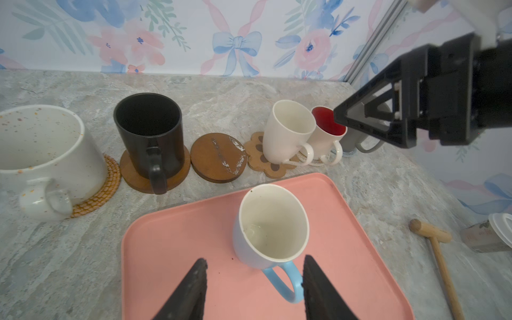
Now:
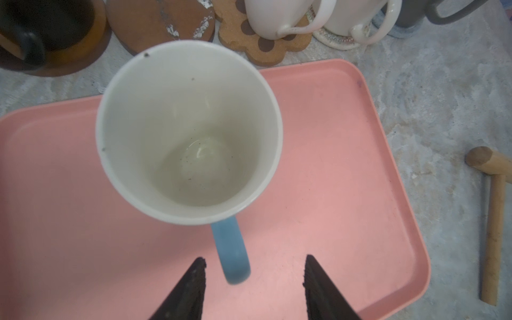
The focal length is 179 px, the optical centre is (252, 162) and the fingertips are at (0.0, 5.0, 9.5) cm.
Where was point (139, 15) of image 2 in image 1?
[207, 157]
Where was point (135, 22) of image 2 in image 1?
[205, 160]
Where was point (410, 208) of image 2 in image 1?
[386, 266]
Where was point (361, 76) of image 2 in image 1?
[331, 181]
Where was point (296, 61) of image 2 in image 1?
[292, 174]
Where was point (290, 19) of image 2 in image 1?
[288, 157]
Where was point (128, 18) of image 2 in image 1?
[201, 158]
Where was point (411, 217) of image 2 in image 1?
[388, 272]
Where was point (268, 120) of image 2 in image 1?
[300, 214]
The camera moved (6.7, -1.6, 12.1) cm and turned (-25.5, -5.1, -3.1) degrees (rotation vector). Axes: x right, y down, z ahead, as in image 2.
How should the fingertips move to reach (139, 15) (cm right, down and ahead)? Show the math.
Same point in image 1: (207, 157)
Lens distortion: small
Without the rotation = (207, 157) rotated by (25.5, 5.1, 3.1) degrees = (222, 69)
Parallax in x = 222 - 139 = 83 px
Pixels from centre = 222 - 252 = -30 px
Depth = (focal length * move right - pixels from centre * move ahead) / parallax = (179 * 6.7 - (-30) * 12.1) / 83 = (1199.3 - (-363)) / 83 = 1562.3 / 83 = 18.8 cm
Right of the camera: about -11.8 cm
Down from the camera: about -14.5 cm
From the fingertips = (right, down, depth) - fingertips = (-11.8, -14.5, 18.8) - (0.0, 5.0, 9.5) = (-11.8, -19.5, 9.3) cm
Between the fingers? no
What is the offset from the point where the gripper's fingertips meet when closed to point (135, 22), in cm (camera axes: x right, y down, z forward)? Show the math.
Same point in image 1: (205, 160)
Lens distortion: small
Without the rotation = (205, 160) rotated by (25.5, 5.1, 3.1) degrees = (220, 73)
Parallax in x = 220 - 135 = 85 px
Pixels from centre = 220 - 252 = -32 px
Depth = (focal length * move right - pixels from centre * move ahead) / parallax = (179 * 6.7 - (-32) * 12.1) / 85 = (1199.3 - (-387.2)) / 85 = 1586.5 / 85 = 18.7 cm
Right of the camera: about -12.2 cm
Down from the camera: about -13.8 cm
From the fingertips = (right, down, depth) - fingertips = (-12.2, -13.8, 18.7) - (0.0, 5.0, 9.5) = (-12.2, -18.8, 9.2) cm
Between the fingers? no
